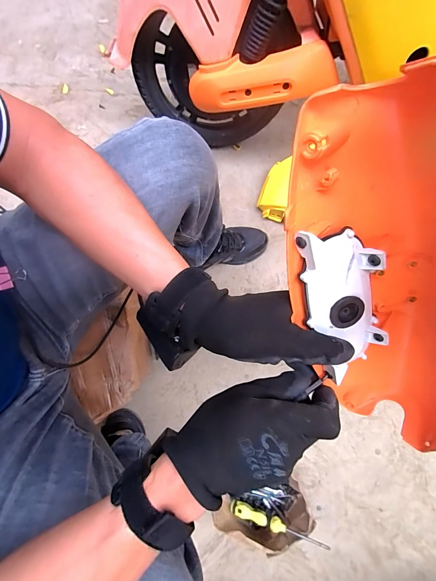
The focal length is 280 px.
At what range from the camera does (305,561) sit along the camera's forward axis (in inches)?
25.35

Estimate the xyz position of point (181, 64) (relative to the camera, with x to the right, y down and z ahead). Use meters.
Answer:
(-0.084, -0.515, 0.640)

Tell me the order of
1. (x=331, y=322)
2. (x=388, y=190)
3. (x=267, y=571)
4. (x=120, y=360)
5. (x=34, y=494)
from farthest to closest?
(x=267, y=571), (x=120, y=360), (x=34, y=494), (x=331, y=322), (x=388, y=190)

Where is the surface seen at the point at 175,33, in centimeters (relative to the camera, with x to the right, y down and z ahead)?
(-8.8, -53.9, 58.8)

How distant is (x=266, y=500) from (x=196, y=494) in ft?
1.878

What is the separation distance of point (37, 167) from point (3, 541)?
34.4 centimetres

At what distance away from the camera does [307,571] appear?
2.111ft

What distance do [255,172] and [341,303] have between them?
2.323 ft

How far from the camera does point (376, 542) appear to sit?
656mm

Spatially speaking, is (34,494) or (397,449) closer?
(34,494)

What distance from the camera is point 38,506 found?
0.943 feet

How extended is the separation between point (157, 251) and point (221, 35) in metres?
0.550

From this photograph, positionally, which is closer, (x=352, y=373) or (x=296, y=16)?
(x=352, y=373)

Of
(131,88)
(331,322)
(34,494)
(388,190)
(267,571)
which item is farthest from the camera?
(131,88)

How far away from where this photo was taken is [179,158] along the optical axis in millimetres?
286

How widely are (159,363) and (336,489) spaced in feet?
1.733

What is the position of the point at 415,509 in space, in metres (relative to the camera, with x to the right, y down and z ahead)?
(0.473, 0.525, 0.671)

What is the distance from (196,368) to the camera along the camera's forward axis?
71.9 centimetres

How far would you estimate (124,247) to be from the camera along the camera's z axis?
0.790 ft

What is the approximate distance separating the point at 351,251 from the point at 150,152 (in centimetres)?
21.1

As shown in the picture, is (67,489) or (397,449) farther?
(397,449)

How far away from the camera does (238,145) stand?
33.23 inches

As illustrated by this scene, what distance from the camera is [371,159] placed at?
0.183 metres
